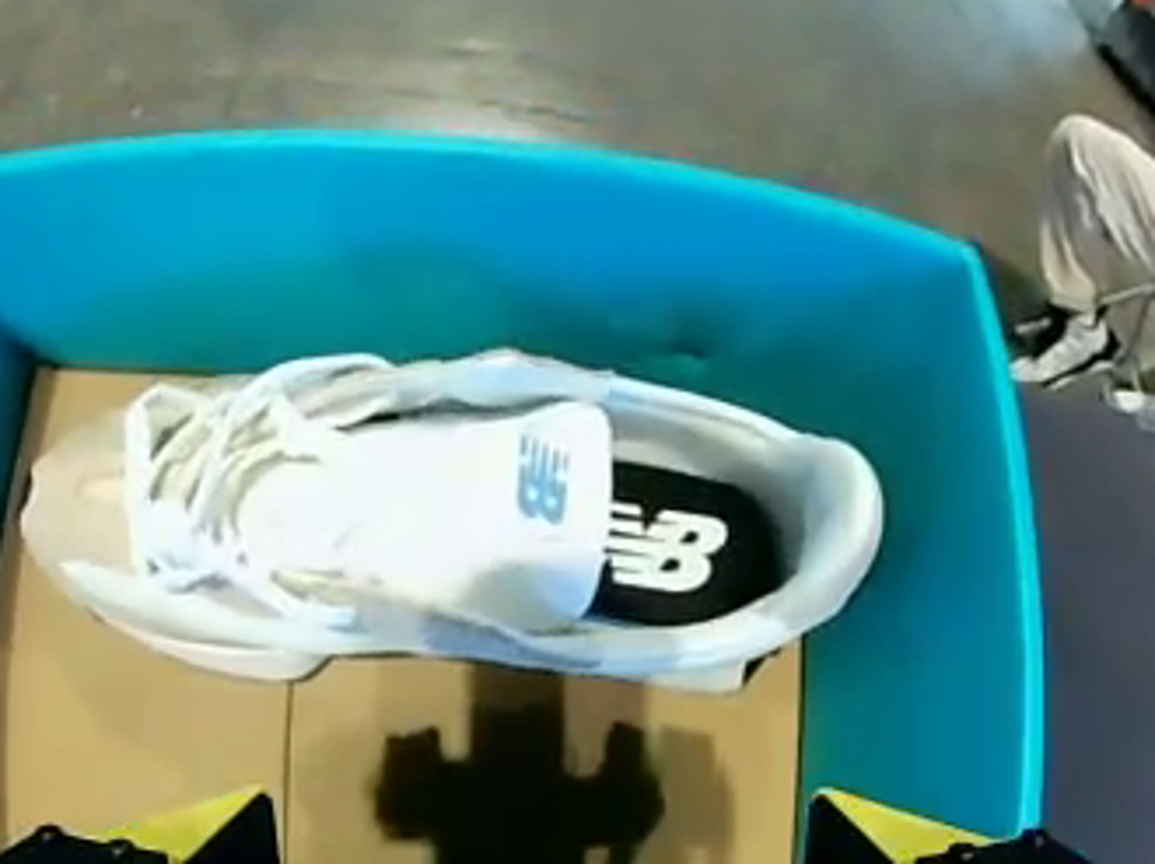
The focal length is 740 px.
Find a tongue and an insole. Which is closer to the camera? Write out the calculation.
Tongue: at (470, 515), depth ≈ 19.4 cm
Insole: at (694, 557), depth ≈ 25.6 cm
Depths: 19.4 < 25.6
Answer: tongue
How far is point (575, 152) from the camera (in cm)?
18.0
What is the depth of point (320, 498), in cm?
19.9
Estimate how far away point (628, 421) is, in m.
0.233
